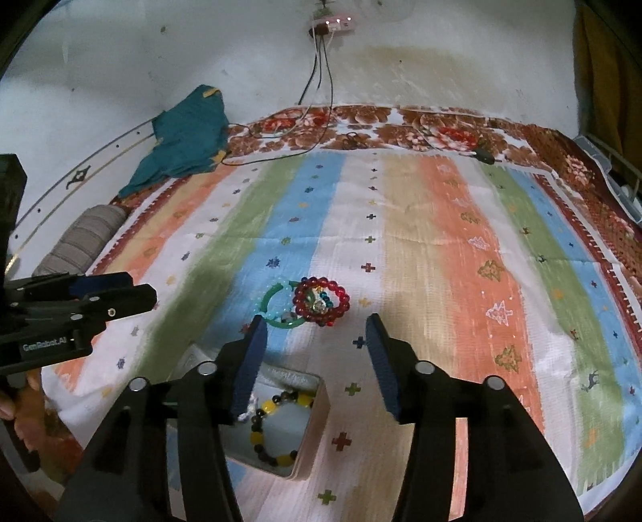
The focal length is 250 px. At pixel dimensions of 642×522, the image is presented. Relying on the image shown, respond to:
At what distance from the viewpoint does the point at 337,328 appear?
0.283m

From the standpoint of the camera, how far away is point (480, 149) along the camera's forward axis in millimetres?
605

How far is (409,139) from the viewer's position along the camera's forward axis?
68.6cm

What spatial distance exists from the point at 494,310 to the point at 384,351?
0.269 meters

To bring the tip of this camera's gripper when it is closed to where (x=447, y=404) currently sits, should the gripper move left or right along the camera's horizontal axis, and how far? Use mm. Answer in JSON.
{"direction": "right", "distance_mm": 36}

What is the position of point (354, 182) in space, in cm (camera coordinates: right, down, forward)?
(7.6, -18.0, 53.1)

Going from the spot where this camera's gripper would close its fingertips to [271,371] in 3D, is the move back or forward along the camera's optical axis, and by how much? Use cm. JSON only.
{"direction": "forward", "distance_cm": 7.1}

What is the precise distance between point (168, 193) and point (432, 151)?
0.833 m

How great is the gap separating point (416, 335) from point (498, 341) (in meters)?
0.111

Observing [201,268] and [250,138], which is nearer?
[201,268]

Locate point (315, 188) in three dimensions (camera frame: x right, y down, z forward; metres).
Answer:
(-0.009, -0.164, 0.532)

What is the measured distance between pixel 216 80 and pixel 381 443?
51.76 inches

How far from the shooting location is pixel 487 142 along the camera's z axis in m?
0.616

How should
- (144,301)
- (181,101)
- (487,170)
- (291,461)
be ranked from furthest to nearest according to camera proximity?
(181,101)
(487,170)
(291,461)
(144,301)

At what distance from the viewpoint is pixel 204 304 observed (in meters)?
0.331

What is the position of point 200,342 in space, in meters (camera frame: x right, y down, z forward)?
(-0.157, 0.105, 0.283)

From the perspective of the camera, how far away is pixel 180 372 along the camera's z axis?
19.8 cm

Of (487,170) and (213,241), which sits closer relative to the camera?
(213,241)

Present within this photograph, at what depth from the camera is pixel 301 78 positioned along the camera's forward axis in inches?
31.50

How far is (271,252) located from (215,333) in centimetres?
16.1

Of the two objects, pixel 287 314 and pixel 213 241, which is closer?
pixel 287 314

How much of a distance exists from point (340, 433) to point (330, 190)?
17.86 inches

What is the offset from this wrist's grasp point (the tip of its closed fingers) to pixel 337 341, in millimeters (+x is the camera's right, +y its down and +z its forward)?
(19, 53, 142)

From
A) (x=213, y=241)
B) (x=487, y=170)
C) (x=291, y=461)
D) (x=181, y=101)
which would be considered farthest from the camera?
(x=181, y=101)

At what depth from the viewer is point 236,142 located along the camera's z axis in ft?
2.792

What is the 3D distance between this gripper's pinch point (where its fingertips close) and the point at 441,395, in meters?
0.077

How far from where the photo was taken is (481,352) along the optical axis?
22.8 cm
